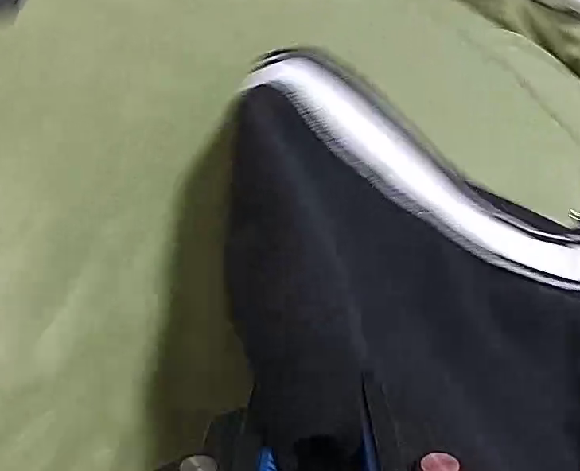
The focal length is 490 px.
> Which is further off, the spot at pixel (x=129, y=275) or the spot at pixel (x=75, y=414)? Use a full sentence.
From the camera's viewpoint, the farther of the spot at pixel (x=129, y=275) and the spot at pixel (x=75, y=414) is the spot at pixel (x=129, y=275).
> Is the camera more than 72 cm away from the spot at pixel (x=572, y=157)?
No.
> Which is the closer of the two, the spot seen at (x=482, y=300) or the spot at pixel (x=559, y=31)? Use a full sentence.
The spot seen at (x=482, y=300) and the spot at pixel (x=559, y=31) differ in depth, and the closer of them is the spot seen at (x=482, y=300).
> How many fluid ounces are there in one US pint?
There are 16 US fluid ounces in one US pint.
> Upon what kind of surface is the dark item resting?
It is resting on a green, slightly wrinkled cloth surface.
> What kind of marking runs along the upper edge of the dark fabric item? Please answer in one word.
Stripe
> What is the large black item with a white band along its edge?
A piece of black fabric, possibly a garment
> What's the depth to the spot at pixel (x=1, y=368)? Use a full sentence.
The estimated depth of the spot at pixel (x=1, y=368) from the camera is 15.0 cm.
